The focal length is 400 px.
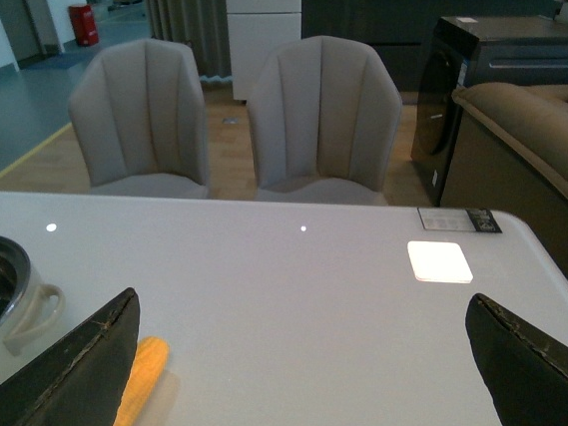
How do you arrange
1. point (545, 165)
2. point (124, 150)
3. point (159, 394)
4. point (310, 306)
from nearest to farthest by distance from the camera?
point (159, 394)
point (310, 306)
point (545, 165)
point (124, 150)

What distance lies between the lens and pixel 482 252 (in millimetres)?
685

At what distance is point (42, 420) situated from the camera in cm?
6.2

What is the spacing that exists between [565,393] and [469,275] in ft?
2.029

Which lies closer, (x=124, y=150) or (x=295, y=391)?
(x=295, y=391)

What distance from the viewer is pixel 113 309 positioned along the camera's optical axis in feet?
0.286

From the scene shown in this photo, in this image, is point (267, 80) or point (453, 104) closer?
point (267, 80)

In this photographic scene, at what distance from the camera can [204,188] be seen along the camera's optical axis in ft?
4.673

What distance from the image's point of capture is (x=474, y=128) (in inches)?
64.04

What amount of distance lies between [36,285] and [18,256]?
50mm

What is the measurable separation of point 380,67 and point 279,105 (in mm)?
314

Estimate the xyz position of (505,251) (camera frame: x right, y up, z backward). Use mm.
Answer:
(379, -67, -688)

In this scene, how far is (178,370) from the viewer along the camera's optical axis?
0.473m

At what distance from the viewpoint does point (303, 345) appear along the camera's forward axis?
51.5 centimetres

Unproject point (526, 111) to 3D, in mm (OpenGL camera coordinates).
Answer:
(782, 329, -1303)

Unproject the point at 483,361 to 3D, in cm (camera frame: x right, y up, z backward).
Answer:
(4.7, -3.5, -9.4)

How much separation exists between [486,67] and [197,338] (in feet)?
5.649

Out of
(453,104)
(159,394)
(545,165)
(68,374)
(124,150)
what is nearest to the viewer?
(68,374)

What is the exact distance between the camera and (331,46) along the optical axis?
3.846ft

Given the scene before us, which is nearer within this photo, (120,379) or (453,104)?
(120,379)

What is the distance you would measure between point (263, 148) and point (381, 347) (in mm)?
849

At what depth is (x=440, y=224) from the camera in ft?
2.455

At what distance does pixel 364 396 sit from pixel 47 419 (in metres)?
0.450
